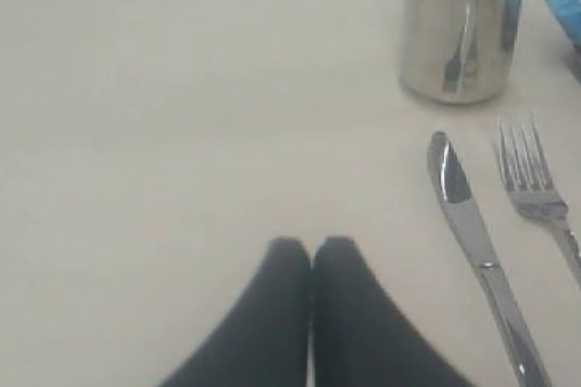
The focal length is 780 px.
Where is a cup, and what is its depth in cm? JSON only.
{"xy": [456, 31], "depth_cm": 42.9}
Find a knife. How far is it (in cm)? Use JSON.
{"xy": [449, 179], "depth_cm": 40.6}
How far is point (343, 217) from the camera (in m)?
0.383
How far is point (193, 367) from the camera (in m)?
0.079
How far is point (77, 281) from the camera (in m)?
0.345
